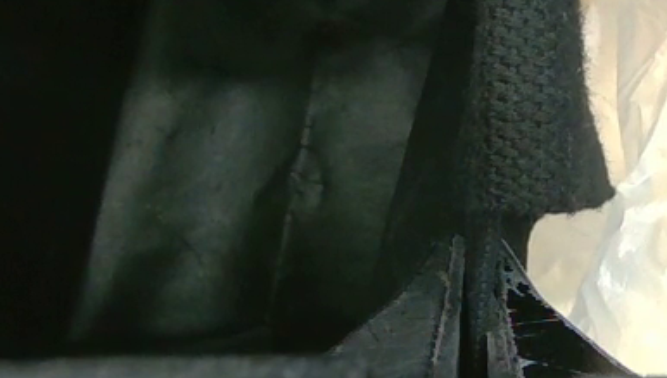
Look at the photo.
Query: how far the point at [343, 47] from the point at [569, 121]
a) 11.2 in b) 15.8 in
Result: a
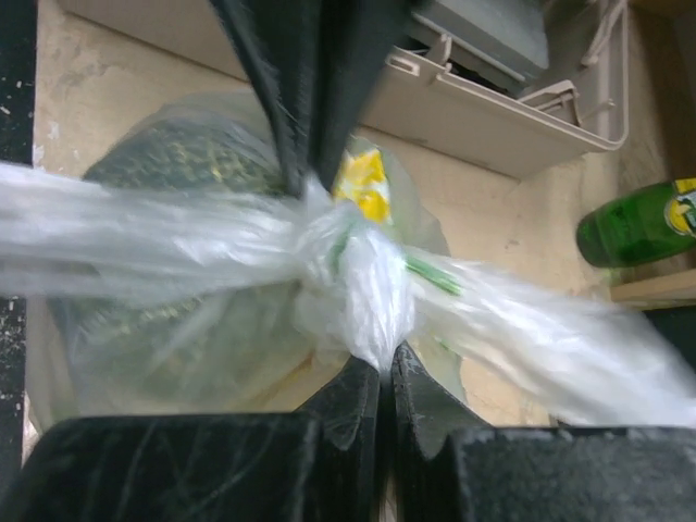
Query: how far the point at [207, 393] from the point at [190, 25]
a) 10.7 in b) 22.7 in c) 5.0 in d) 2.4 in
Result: a
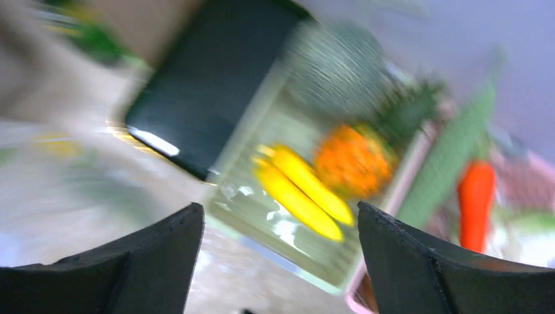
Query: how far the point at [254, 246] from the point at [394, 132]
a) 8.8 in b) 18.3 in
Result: a
